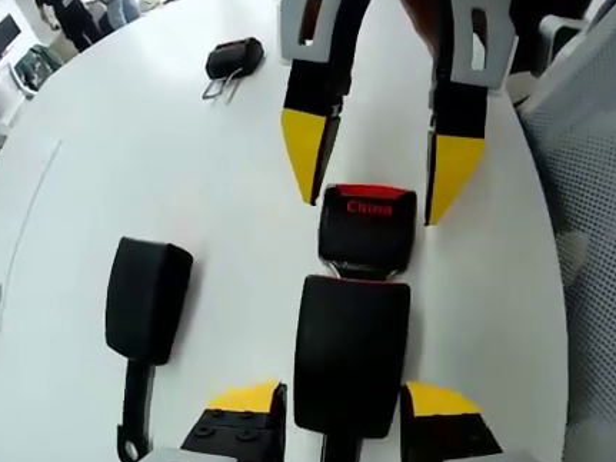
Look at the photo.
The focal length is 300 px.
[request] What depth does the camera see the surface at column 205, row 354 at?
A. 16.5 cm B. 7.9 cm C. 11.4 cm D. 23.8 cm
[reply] A.
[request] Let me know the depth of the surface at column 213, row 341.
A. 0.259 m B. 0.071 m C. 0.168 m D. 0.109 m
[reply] C.
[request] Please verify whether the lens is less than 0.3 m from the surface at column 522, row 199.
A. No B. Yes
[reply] B.
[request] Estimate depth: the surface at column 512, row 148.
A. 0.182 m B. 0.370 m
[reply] A.
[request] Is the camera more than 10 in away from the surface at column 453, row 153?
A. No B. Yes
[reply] A.
